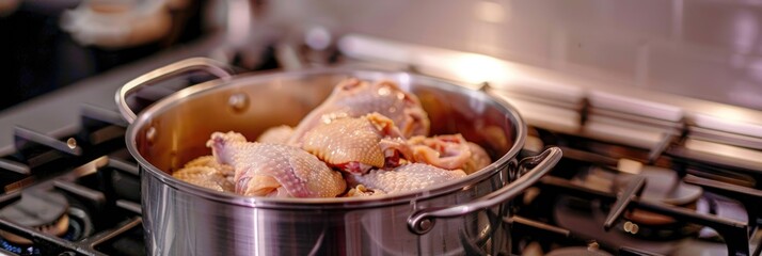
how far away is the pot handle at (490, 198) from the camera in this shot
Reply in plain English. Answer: The camera is 893 mm from the pot handle at (490, 198).
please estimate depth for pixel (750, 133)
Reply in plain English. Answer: Estimated at 1190 mm.
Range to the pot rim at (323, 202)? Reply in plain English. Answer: Roughly 884 mm from the viewpoint.
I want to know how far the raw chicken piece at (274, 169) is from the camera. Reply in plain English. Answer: Depth: 966 mm.
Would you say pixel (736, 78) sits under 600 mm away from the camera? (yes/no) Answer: no
